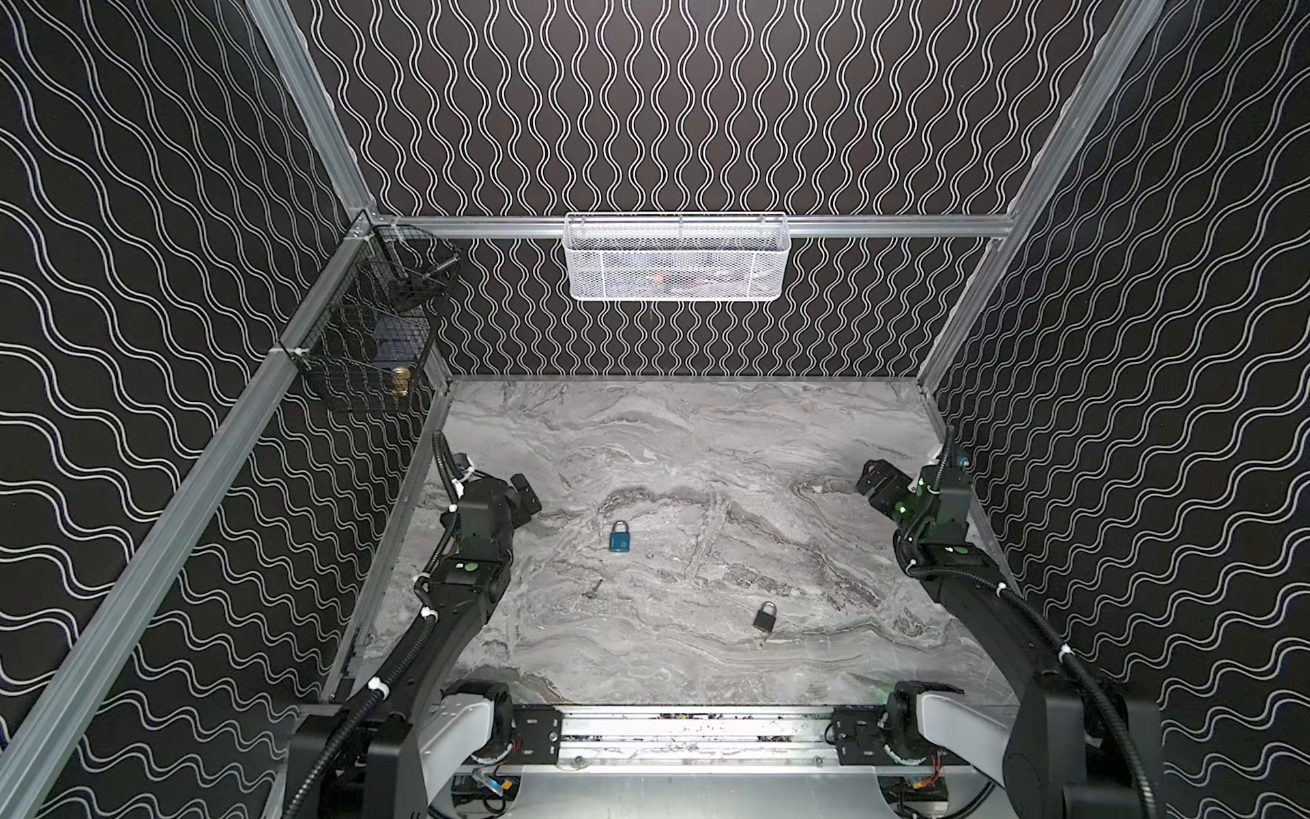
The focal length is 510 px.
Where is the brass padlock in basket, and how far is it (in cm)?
(400, 374), 82.5 cm
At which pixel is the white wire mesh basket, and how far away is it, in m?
(739, 263), 0.959 m
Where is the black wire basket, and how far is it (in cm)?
(382, 304), 101.2 cm
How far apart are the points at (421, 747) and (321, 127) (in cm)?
89.5
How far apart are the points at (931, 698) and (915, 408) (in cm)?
70.6
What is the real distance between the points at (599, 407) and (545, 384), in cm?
15.2
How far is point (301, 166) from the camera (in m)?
0.78
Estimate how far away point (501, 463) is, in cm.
109.0
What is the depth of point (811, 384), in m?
1.22
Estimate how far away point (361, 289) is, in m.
0.94
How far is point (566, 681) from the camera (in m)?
0.81
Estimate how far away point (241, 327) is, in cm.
66.2
